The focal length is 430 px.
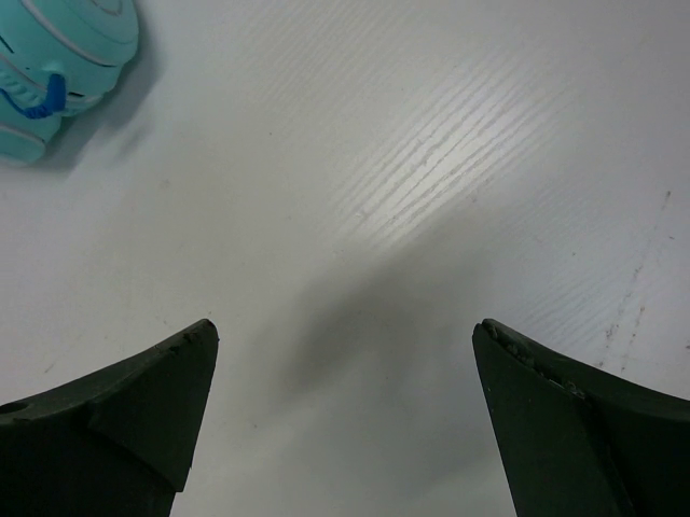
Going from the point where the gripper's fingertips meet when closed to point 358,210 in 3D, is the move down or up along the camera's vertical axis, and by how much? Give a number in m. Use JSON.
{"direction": "up", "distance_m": 0.049}

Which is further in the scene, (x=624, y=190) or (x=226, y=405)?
(x=226, y=405)

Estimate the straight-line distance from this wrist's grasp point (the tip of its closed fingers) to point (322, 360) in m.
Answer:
0.088

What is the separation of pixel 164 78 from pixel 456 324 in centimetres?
20.3

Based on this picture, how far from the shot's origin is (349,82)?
0.208 m

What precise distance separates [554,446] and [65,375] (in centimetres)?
28.9

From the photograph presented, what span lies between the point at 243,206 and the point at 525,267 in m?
0.147

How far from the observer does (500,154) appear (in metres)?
0.198

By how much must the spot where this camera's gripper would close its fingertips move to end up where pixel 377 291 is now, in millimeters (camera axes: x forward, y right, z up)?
(70, 16, 8)

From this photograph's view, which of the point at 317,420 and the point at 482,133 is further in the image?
the point at 317,420

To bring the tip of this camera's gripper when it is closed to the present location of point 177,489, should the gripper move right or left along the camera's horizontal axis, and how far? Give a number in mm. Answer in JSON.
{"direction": "left", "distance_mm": 45}

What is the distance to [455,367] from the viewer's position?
0.707 feet

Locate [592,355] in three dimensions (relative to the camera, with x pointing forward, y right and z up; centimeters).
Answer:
(20.1, 11.6, -4.5)

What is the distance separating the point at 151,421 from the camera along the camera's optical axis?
98 millimetres

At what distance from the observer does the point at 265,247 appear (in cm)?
22.8

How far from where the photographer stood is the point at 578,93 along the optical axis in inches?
7.43

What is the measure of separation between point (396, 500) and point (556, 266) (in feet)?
0.497

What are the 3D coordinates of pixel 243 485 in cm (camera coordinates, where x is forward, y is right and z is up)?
(25.1, -6.4, -13.4)

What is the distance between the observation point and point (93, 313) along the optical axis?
0.843ft

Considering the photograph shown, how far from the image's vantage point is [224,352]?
0.240 m

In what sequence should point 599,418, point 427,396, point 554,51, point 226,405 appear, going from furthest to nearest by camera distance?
point 226,405 > point 427,396 > point 554,51 > point 599,418

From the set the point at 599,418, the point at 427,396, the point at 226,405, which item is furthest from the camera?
the point at 226,405

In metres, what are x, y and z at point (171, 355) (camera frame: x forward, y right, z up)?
(0.109, -0.046, -0.025)

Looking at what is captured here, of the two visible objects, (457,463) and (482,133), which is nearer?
(482,133)

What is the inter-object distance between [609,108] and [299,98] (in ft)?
0.475

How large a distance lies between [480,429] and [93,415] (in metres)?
0.190

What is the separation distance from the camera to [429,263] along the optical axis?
21.1 cm
